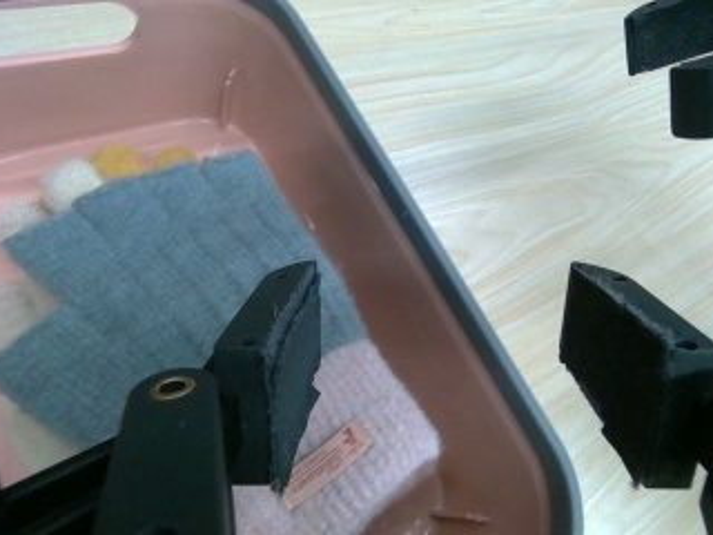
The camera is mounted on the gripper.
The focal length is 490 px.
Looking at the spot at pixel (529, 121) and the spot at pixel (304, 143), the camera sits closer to the spot at pixel (304, 143).
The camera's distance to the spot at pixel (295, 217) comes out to 0.200 m.
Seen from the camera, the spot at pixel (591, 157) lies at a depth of 0.365 m.
